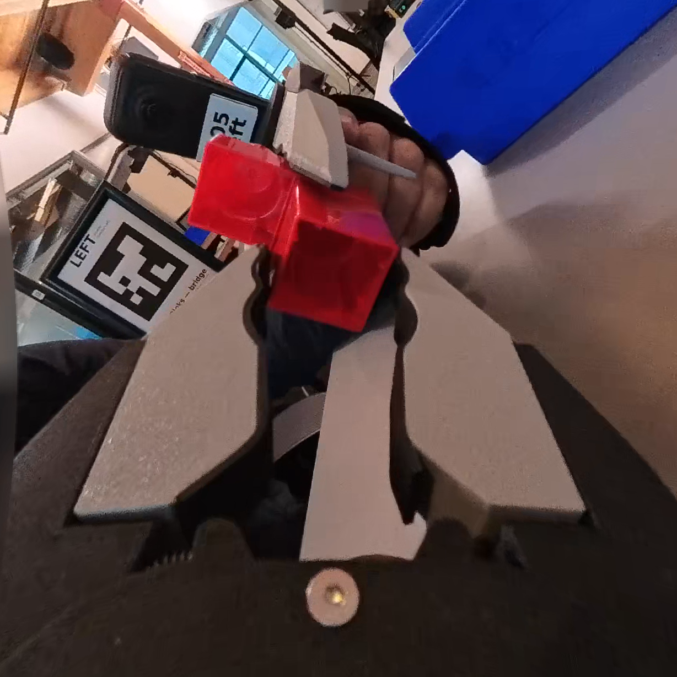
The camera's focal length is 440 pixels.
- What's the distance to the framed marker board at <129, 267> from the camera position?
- It's about 88.4 cm away.
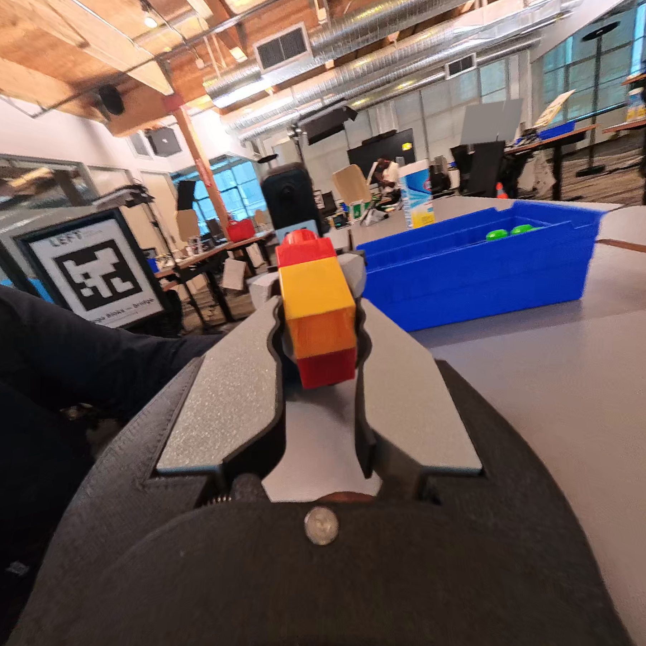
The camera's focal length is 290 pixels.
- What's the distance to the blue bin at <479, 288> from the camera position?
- It's about 36.1 cm away.
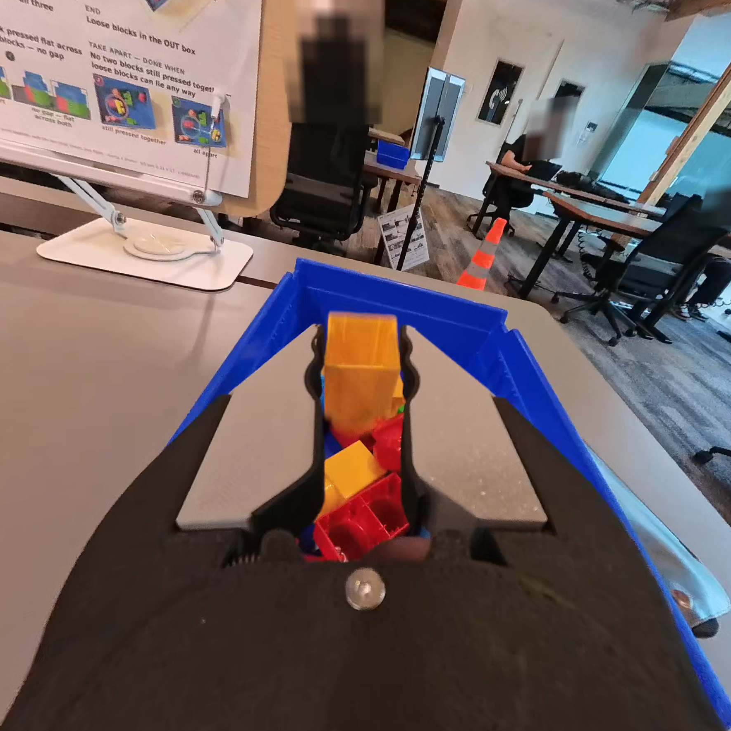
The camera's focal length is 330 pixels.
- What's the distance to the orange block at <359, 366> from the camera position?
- It's about 13.0 cm away.
